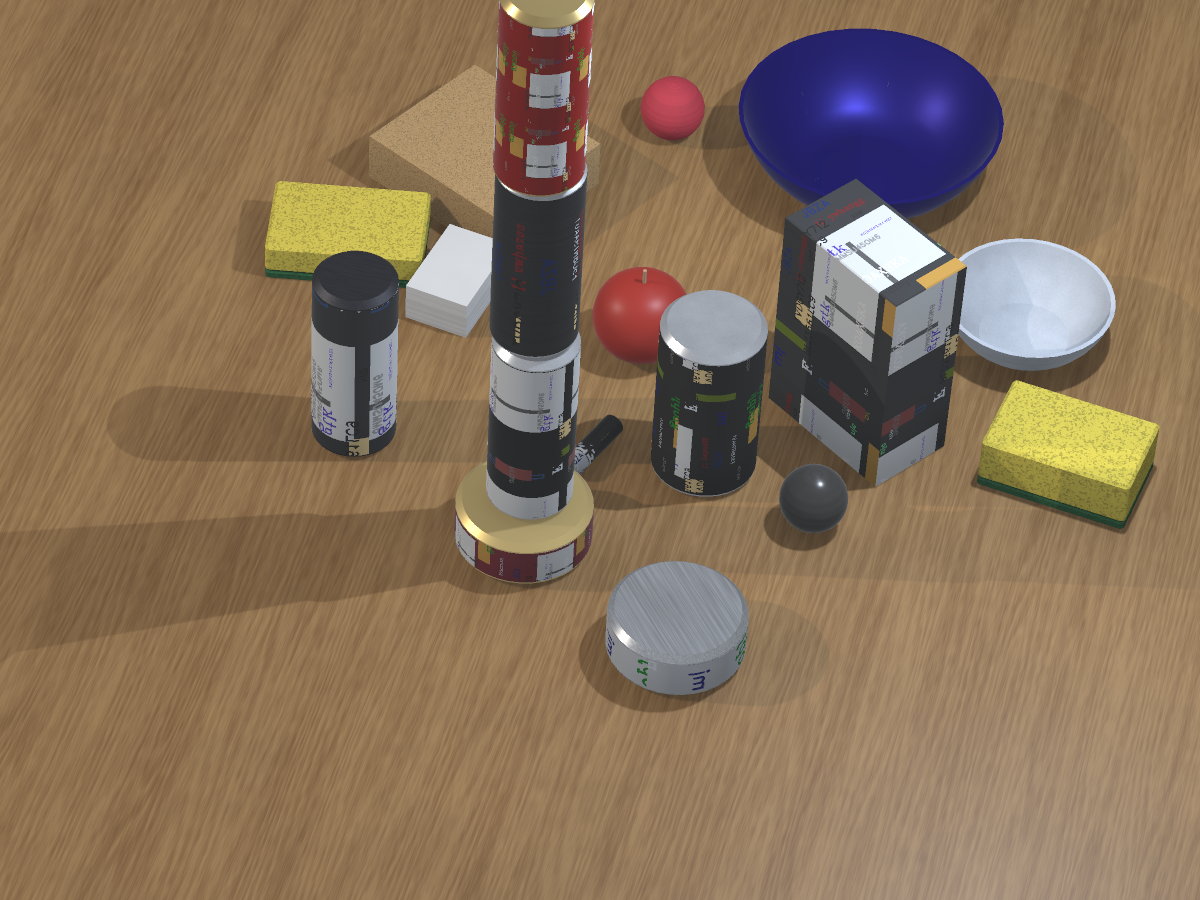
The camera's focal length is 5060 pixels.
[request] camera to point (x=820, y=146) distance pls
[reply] 3.38 m
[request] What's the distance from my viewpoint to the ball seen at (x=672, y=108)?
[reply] 3.36 m
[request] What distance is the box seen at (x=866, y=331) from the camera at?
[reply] 3.09 m
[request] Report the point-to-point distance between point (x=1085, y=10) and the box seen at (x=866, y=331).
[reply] 0.50 m
